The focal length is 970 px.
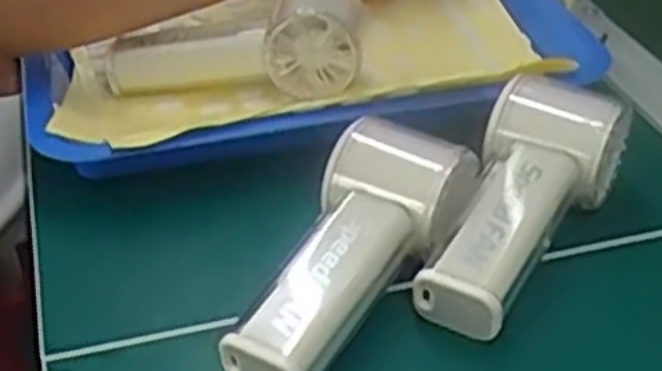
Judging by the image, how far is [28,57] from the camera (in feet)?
1.866

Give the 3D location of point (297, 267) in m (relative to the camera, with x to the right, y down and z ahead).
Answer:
(-0.015, 0.035, 0.416)

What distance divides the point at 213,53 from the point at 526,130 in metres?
0.188

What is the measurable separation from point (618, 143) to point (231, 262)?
0.202 m

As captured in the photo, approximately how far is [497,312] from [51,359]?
0.195m

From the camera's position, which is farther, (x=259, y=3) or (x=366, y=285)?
(x=259, y=3)

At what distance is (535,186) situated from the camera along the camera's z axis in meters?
0.461

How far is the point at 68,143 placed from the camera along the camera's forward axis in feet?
1.643

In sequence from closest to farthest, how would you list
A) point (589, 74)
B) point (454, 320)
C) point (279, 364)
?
point (279, 364) → point (454, 320) → point (589, 74)

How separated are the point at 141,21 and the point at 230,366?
0.257m

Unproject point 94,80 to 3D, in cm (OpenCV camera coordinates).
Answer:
(-14.8, -6.5, 60.0)

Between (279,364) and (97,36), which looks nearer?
(279,364)

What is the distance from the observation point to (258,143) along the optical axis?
0.511 meters

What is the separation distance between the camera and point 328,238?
0.431 metres

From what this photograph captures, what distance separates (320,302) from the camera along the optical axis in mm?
408

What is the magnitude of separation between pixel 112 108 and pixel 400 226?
211 mm

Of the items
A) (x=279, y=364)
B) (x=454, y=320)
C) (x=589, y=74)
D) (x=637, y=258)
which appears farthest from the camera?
(x=589, y=74)

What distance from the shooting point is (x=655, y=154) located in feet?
1.737

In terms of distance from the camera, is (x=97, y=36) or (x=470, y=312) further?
(x=97, y=36)

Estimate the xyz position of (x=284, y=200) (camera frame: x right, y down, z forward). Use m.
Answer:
(-0.024, 0.008, 0.512)

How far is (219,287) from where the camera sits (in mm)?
504

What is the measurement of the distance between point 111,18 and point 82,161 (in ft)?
0.362

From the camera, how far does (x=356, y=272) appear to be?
1.363ft
